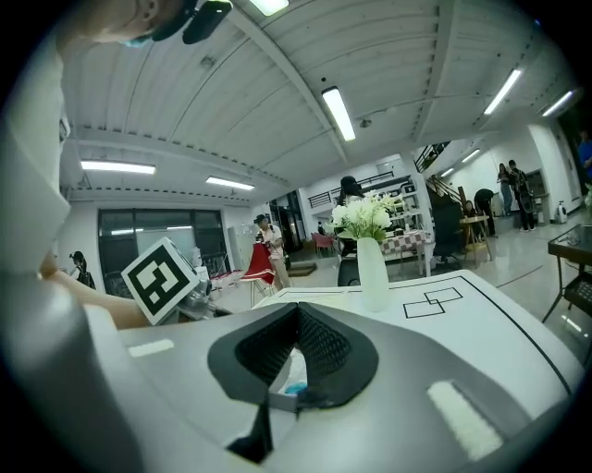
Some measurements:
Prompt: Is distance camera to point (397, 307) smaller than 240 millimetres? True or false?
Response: False.

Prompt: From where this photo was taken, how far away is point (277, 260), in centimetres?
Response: Around 213.4 centimetres.

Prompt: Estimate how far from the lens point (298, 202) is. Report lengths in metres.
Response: Around 4.335 metres.

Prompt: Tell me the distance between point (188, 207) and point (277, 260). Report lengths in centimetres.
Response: Around 348.2 centimetres.

